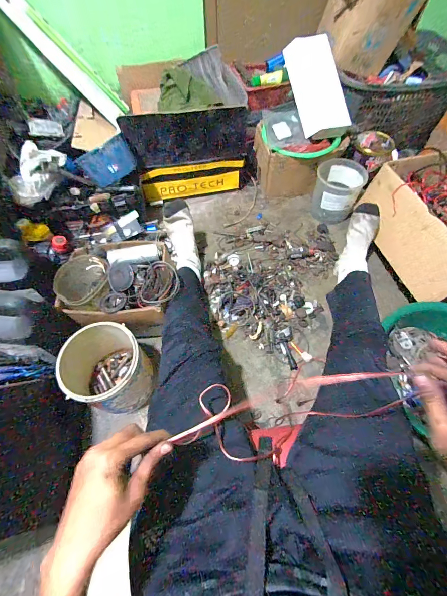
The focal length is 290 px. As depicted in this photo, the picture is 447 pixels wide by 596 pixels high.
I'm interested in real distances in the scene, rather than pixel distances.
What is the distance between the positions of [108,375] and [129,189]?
58.8 cm

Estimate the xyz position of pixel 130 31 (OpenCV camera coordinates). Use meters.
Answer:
(-0.331, -0.949, 1.032)

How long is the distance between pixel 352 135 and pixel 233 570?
1323 millimetres

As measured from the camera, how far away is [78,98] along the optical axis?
1099mm

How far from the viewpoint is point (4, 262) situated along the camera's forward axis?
689 mm

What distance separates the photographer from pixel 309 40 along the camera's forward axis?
1.00 metres

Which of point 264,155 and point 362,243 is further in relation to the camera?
point 264,155

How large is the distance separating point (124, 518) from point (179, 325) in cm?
48.4

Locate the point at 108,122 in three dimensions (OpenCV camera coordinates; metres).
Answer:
(-0.430, -0.655, 1.080)

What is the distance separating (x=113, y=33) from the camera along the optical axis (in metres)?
1.01

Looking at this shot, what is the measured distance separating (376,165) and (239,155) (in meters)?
0.52

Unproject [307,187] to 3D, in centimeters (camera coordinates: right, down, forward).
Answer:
(32.9, -43.4, 114.0)

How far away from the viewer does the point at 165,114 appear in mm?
990

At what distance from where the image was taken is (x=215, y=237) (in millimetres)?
1075

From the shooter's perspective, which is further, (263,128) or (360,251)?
(263,128)

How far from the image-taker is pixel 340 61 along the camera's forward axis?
107.8cm

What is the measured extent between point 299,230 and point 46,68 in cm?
107.7

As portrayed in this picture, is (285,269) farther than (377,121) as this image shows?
No

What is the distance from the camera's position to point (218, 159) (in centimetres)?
113.5

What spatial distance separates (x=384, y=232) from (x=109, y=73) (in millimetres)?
1131

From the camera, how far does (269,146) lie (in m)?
1.05
